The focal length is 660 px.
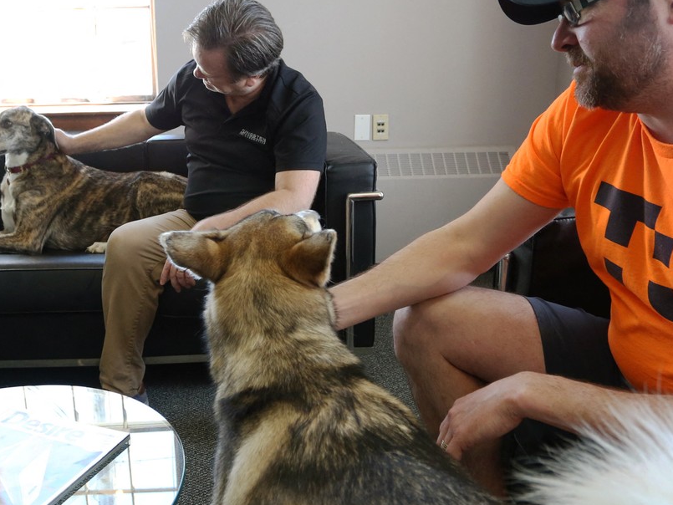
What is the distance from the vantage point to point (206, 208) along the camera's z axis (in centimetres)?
247

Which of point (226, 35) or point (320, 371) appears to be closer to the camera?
point (320, 371)

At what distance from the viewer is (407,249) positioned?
5.25 ft

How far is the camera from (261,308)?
1.06 metres

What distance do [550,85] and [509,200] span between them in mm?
2493

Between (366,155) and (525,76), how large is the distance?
1.68 metres

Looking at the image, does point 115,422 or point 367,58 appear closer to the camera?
point 115,422

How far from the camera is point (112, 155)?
9.79ft

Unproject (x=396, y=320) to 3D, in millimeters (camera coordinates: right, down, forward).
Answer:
(142, 168, 1668)

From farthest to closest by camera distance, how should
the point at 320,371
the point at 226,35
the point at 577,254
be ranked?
1. the point at 226,35
2. the point at 577,254
3. the point at 320,371

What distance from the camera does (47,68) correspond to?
370 cm

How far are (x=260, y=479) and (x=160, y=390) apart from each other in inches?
66.6

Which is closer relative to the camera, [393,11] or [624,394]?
[624,394]

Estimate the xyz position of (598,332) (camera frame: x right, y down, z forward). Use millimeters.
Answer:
(561, 172, 1518)

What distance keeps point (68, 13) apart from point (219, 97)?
183cm

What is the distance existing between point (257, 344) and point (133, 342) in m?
1.41

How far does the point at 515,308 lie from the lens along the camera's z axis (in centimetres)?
153

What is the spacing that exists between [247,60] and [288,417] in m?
1.52

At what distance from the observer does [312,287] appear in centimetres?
113

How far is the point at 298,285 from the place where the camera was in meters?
1.12

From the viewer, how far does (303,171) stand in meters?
2.30

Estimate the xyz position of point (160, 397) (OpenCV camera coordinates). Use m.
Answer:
(-0.67, 0.55, 2.45)

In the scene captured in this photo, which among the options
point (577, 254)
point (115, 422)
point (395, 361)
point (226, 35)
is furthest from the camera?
point (395, 361)
